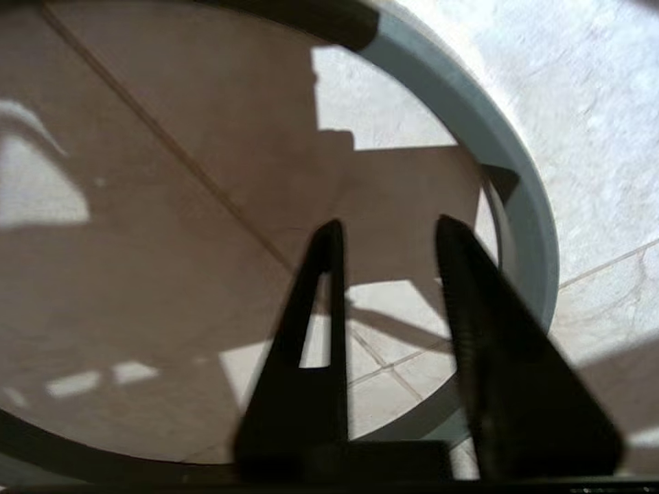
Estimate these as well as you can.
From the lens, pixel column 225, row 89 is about 0.15 m away.
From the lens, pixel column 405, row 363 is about 0.23 m away.
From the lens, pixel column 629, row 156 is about 0.18 m away.
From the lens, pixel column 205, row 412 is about 0.24 m away.
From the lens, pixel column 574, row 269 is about 0.21 m away.
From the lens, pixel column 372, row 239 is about 0.19 m away.
